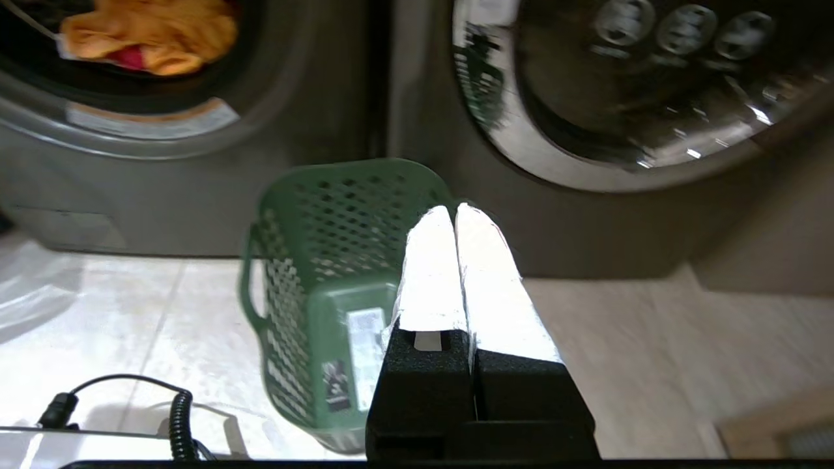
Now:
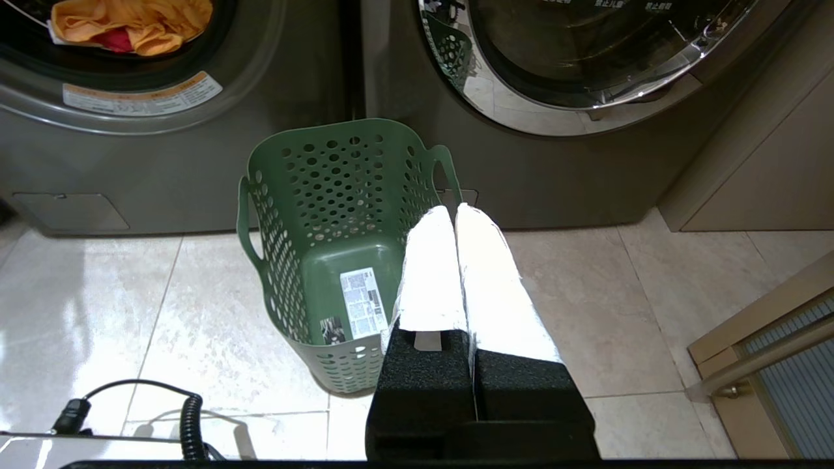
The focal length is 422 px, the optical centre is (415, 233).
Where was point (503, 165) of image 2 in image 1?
[530, 214]
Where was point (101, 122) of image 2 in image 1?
[106, 142]
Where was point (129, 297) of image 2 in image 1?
[125, 321]
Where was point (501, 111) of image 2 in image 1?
[531, 159]
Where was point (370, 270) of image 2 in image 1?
[379, 310]
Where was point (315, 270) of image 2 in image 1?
[321, 307]
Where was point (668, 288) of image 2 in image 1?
[697, 353]
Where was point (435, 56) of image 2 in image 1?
[466, 96]
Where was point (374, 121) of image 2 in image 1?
[396, 161]
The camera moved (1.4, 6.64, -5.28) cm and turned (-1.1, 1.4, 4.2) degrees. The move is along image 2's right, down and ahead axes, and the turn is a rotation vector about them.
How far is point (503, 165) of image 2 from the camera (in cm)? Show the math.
In image 1: (530, 214)
Lens distortion: small
With the camera's turn undone = (530, 214) rotated by (1.1, -1.4, -4.2) degrees = (517, 198)
Disparity in y = 198 - 165 = 33 px
Pixels from centre = 198 - 233 = -35 px
Depth = (focal length · move down - pixels from centre · move ahead) / disparity = (422 · 6.64 - (-35) · (-5.28)) / 33 = (2802.08 - 184.8) / 33 = 2617.28 / 33 = 79.3 cm
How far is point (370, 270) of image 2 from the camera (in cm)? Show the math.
In image 1: (379, 310)
Lens distortion: small
With the camera's turn undone = (379, 310) rotated by (1.1, -1.4, -4.2) degrees = (374, 305)
Disparity in y = 305 - 270 = 35 px
Pixels from centre = 305 - 233 = 72 px
Depth = (focal length · move down - pixels from centre · move ahead) / disparity = (422 · 6.64 - 72 · (-5.28)) / 35 = (2802.08 - (-380.16)) / 35 = 3182.24 / 35 = 90.9 cm
